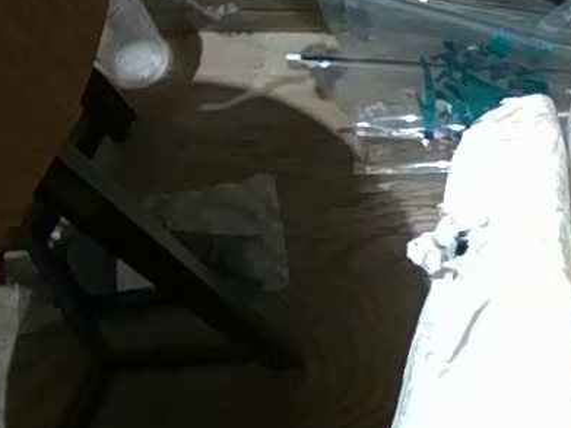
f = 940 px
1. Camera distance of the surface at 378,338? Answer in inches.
approximately 31.0 in
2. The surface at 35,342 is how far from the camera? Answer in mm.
approximately 842 mm
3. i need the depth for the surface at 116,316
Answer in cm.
approximately 82.4 cm
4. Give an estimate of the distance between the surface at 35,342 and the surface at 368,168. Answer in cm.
approximately 31.3 cm
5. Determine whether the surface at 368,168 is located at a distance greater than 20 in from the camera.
yes
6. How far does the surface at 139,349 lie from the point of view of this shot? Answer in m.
approximately 0.803 m
